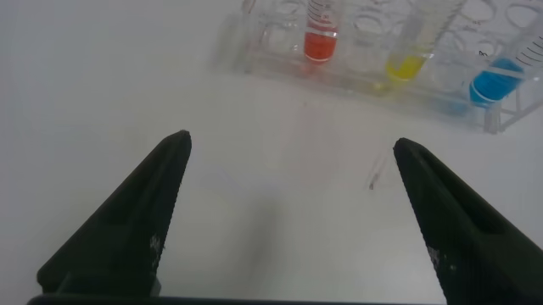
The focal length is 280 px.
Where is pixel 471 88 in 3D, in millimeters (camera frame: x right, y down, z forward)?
(172, -57, 233)

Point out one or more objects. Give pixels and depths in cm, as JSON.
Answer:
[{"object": "red tube", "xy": [321, 31], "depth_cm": 22.5}, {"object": "blue tube", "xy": [502, 79], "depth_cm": 21.3}]

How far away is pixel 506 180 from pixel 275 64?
23.0cm

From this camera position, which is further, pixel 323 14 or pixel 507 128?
pixel 507 128

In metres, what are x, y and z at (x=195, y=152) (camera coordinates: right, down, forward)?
(-0.065, -0.003, 0.244)

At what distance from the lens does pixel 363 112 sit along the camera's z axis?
0.257 metres

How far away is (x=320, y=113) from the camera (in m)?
0.257

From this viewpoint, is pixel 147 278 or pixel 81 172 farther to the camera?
pixel 81 172

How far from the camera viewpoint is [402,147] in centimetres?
11.4

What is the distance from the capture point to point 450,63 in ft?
0.847

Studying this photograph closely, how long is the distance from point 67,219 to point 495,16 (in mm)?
471

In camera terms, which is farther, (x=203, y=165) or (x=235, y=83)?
(x=235, y=83)

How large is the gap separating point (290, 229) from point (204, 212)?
7.0 cm

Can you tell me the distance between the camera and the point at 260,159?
9.46 inches

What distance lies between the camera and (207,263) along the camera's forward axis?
0.209 meters

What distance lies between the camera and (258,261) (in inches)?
8.23

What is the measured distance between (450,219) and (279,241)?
0.148 metres

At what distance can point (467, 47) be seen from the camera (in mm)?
283
